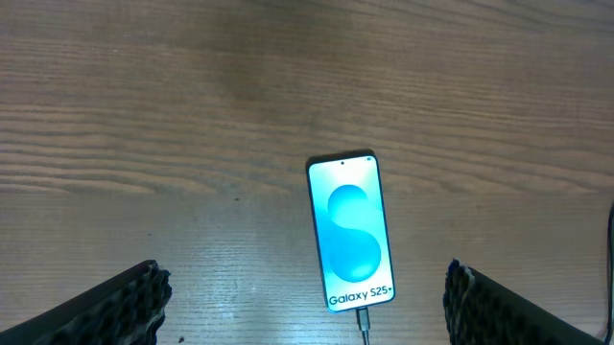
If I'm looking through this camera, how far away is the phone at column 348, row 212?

31.9 centimetres

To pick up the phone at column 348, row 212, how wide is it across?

7.4 centimetres

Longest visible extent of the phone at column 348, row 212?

15.9 centimetres

